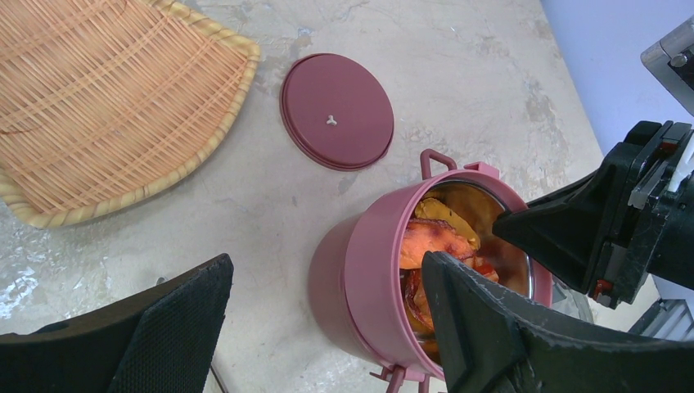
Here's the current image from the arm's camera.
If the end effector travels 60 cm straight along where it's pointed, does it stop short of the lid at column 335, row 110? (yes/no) no
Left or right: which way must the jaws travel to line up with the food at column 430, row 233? right
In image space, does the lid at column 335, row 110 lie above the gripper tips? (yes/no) yes
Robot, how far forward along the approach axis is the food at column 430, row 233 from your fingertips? 8 cm
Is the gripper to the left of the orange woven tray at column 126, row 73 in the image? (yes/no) no
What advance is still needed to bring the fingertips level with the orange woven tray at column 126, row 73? 21 cm
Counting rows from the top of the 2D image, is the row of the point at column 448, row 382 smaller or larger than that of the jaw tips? larger
